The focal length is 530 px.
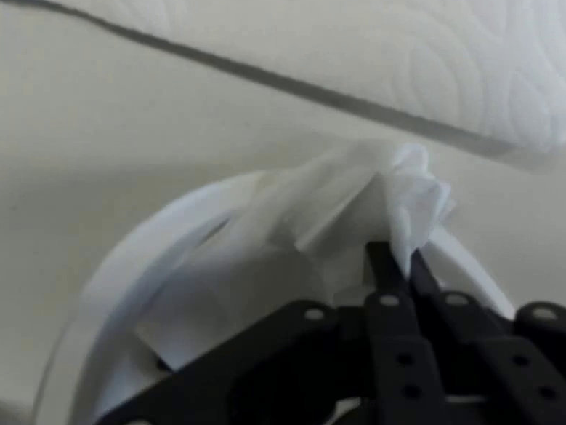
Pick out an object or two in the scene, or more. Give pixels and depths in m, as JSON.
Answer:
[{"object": "crumpled white paper towel", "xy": [420, 199], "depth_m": 0.169}, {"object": "wide white bowl", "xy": [73, 362], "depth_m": 0.182}]

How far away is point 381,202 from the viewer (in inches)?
6.81

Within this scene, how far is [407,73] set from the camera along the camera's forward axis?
0.464 feet

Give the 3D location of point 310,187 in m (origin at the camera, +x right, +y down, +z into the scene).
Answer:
(0.009, -0.008, 0.173)

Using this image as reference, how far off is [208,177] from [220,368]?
3.13 inches

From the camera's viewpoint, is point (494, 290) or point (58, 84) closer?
point (58, 84)

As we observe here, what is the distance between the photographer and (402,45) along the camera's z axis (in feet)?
0.453

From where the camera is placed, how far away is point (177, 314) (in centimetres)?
18.6

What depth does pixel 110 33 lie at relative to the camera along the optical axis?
14.5 centimetres

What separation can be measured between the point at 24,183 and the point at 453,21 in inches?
5.24

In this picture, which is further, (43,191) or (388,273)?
(43,191)

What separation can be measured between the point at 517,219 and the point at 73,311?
15.6cm

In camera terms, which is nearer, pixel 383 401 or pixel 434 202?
pixel 383 401

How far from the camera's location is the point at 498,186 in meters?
0.176

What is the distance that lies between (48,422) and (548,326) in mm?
162

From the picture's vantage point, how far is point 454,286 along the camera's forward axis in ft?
0.586

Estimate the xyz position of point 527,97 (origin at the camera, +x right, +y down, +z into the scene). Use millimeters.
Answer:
(66, -31, 142)

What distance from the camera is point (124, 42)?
5.75 inches
